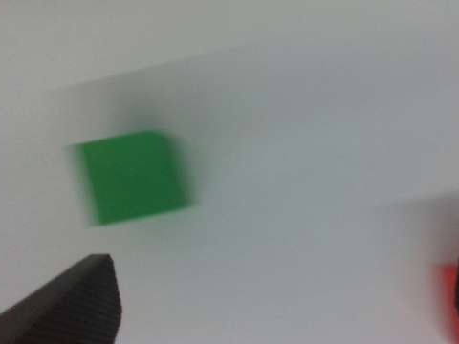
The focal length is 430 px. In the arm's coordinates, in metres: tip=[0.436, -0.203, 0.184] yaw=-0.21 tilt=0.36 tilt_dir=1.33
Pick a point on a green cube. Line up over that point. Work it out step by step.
Green cube: pixel (132, 166)
Spot straight below the gripper: (272, 217)
Offset right in the picture: about -0.080 m
Offset up in the picture: about 0.036 m
Picture right, in the arm's axes = (cos(yaw), sin(yaw)) = (cos(-0.21), sin(-0.21)) = (0.978, -0.208)
Picture up, in the arm's axes = (-sin(yaw), cos(yaw)) = (0.208, 0.978)
Move = offset right * picture right + offset up * picture up = -0.080 * (0.978, -0.208) + 0.036 * (0.208, 0.978) = (-0.071, 0.052) m
Goal = tip + move = (0.436, -0.203) + (-0.071, 0.052) = (0.365, -0.151) m
Distance to move = sqrt((-0.071)^2 + 0.052^2) = 0.088 m
Lined up already (within 0.02 m)? 0.088 >= 0.02, so no
